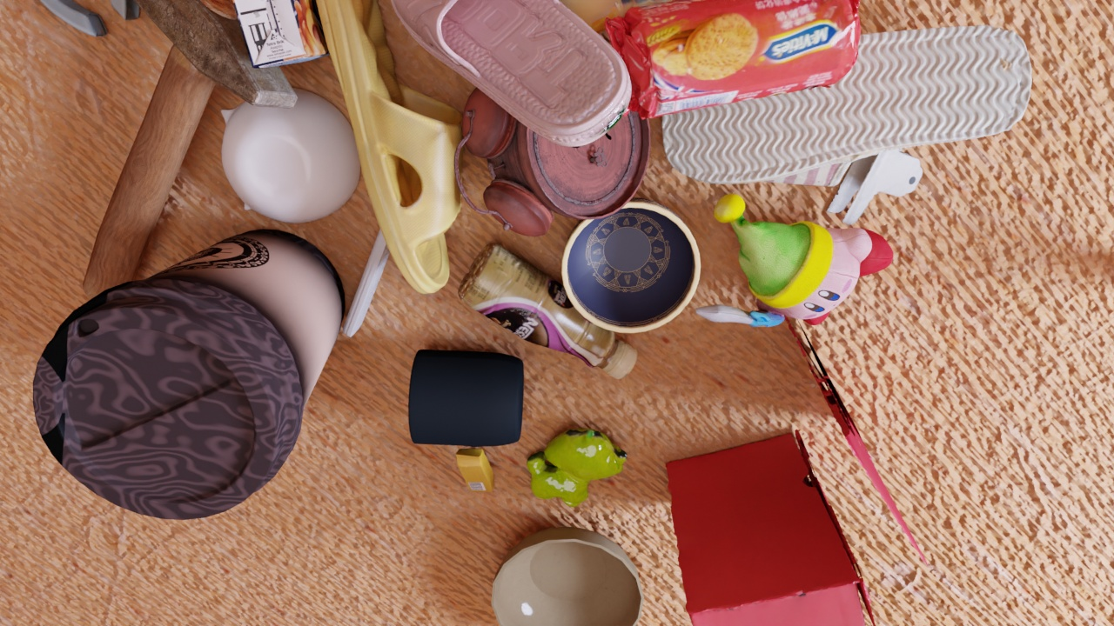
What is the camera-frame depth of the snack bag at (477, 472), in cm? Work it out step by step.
Edge pixels: (466, 448), (487, 491)
Actual size parallel to the image plane ≈ 4.6 cm
Size in pixels = √((487 - 466)² + (491 - 448)²) = 48 px
Focal length ≈ 800 px
Depth = focal length · actual size / size in pixels = 800 · 4.6 / 48 = 76.7 cm
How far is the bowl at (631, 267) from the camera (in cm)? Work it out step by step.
Edge pixels: (561, 268), (701, 268)
Actual size parallel to the image plane ≈ 11.8 cm
Size in pixels = 701 - 561 = 140 px
Depth = focal length · actual size / size in pixels = 800 · 11.8 / 140 = 67.4 cm
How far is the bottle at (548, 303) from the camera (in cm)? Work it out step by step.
Edge pixels: (471, 267), (632, 370)
Actual size parallel to the image plane ≈ 16.7 cm
Size in pixels = √((632 - 471)² + (370 - 267)²) = 191 px
Depth = focal length · actual size / size in pixels = 800 · 16.7 / 191 = 69.9 cm
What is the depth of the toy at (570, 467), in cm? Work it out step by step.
Edge pixels: (535, 495), (608, 437)
Actual size parallel to the image plane ≈ 9.0 cm
Size in pixels = √((608 - 535)² + (495 - 437)²) = 93 px
Depth = focal length · actual size / size in pixels = 800 · 9.0 / 93 = 77.4 cm
